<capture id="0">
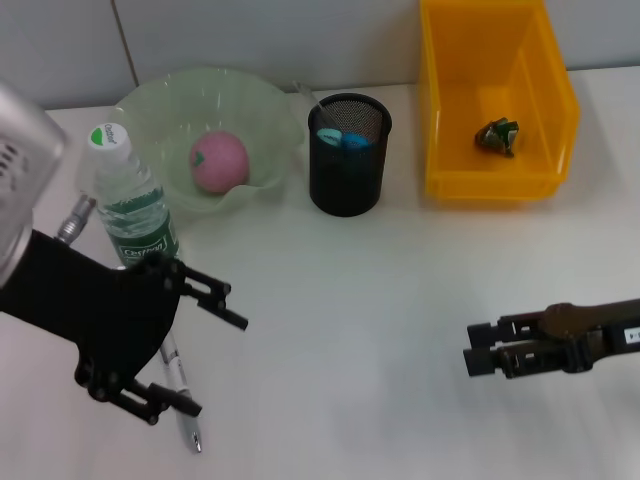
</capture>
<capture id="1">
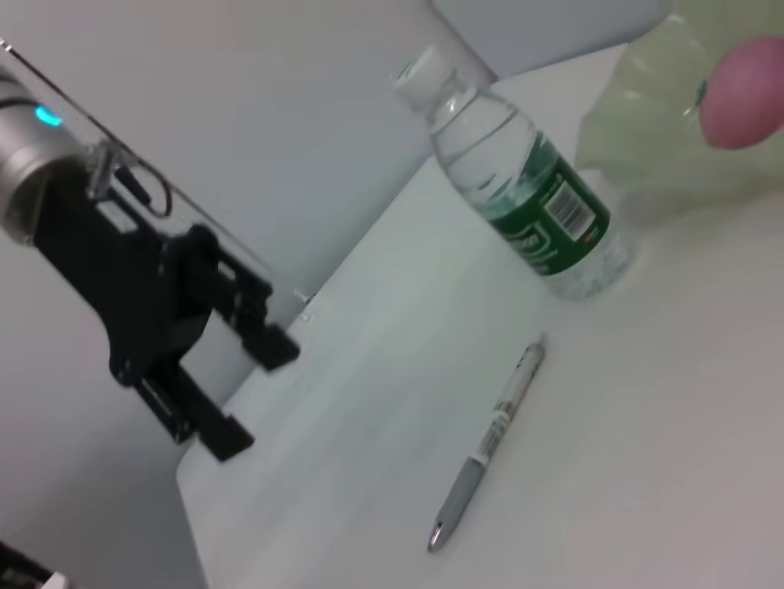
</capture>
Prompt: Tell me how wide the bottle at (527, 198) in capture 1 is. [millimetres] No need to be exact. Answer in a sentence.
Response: It's about 58 millimeters across.

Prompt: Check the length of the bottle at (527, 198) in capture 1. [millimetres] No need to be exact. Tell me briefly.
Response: around 178 millimeters

